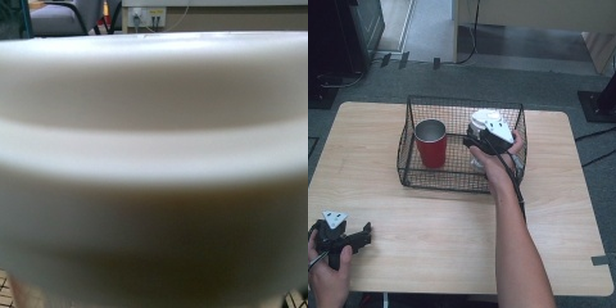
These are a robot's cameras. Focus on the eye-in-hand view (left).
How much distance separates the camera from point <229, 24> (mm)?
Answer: 1265
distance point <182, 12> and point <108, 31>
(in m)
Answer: 2.215
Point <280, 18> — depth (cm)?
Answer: 126.0
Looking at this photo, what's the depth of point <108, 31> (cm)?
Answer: 318.2
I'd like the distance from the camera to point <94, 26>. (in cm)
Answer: 293.0
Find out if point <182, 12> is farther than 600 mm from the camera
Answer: Yes.
